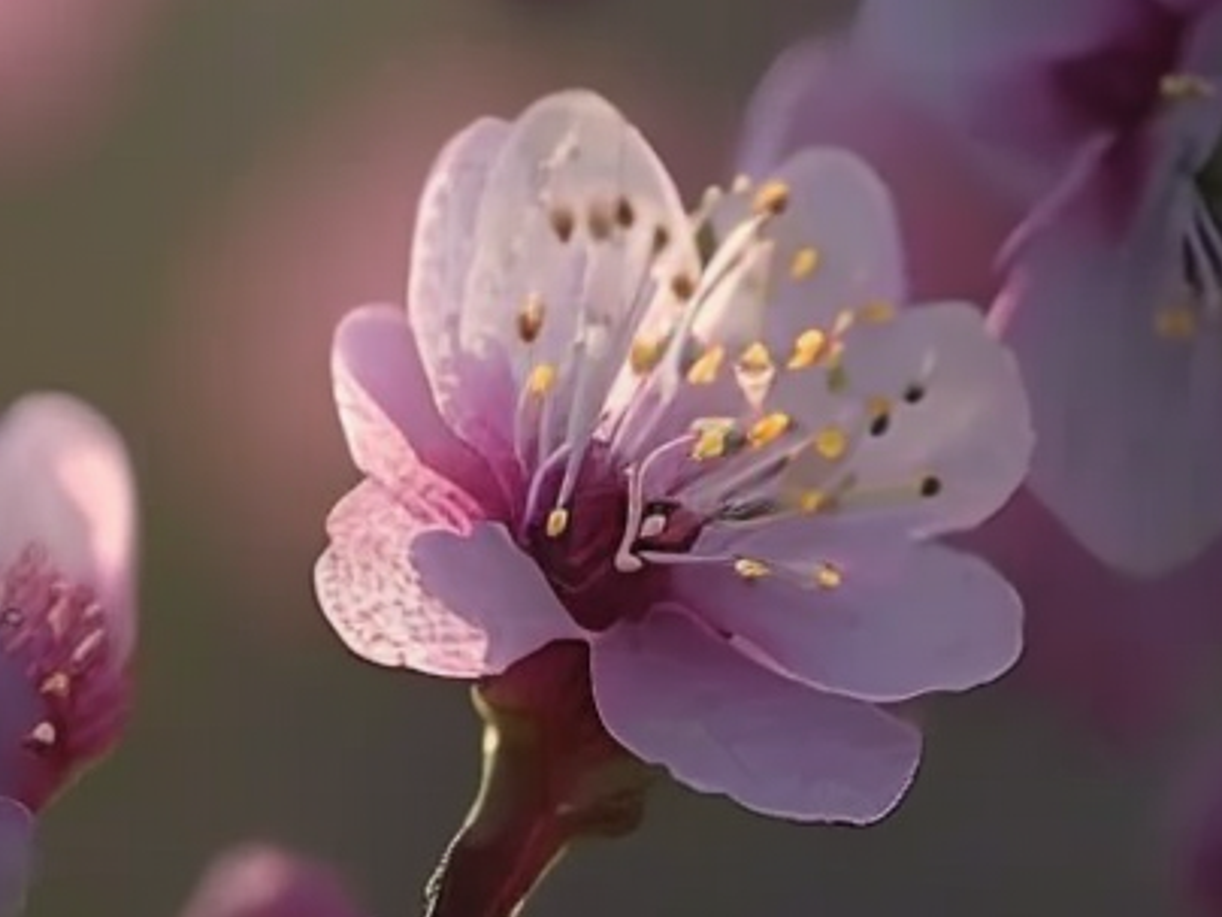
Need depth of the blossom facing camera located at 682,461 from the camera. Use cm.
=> It's 15.7 centimetres away.
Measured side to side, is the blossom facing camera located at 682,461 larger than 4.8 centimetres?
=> no
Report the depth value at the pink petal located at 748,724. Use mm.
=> It's roughly 147 millimetres from the lens.
